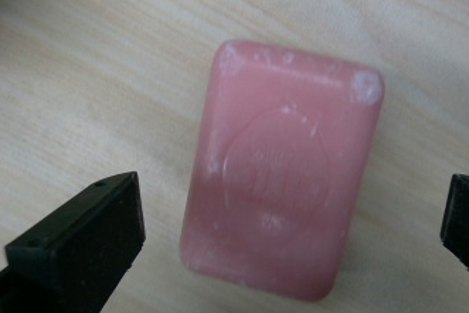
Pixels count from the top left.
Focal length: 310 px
Okay, and how long is the pink soap bar (meters)? Digits only.
Answer:
0.075
How wide must the gripper open to fit around the pink soap bar (meters)? Digits only.
Answer:
0.051
Along the viewing direction, how far away is the pink soap bar (meters)? Digits only.
Answer:
0.092
